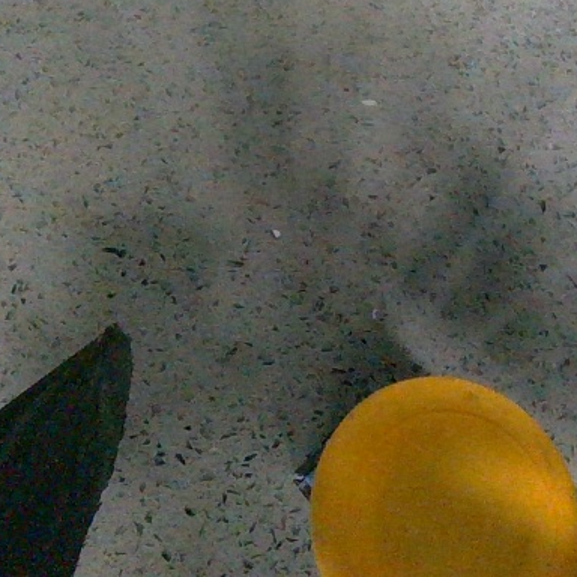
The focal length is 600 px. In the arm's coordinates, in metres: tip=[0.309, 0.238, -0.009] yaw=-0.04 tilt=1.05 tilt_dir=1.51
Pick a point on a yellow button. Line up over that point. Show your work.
Yellow button: pixel (447, 489)
Where the gripper would land: (334, 424)
Gap right in the picture: about 0.007 m
Gap up in the picture: about -0.024 m
Picture right, in the arm's axes = (cos(yaw), sin(yaw)) = (cos(-0.04), sin(-0.04)) = (0.999, -0.040)
Picture up, in the arm's axes = (-sin(yaw), cos(yaw)) = (0.040, 0.999)
Move = gap right * picture right + gap up * picture up = 0.007 * (0.999, -0.040) + (-0.024) * (0.040, 0.999) = (0.006, -0.024) m
New position = tip + move = (0.309, 0.238) + (0.006, -0.024) = (0.315, 0.214) m
Length of the move = sqrt(0.006^2 + (-0.024)^2) = 0.025 m
Lined up to begin with (within 0.02 m)? 0.025 >= 0.02, so no
